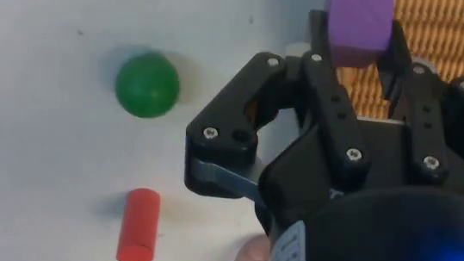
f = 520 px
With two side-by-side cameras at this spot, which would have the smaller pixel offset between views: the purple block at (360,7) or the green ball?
The green ball
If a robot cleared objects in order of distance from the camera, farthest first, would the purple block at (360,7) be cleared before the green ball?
No
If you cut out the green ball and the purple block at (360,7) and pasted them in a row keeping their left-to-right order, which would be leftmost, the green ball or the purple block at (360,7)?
The green ball
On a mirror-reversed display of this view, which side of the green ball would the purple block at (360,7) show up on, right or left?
Left
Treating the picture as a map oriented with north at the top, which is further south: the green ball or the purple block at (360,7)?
The green ball
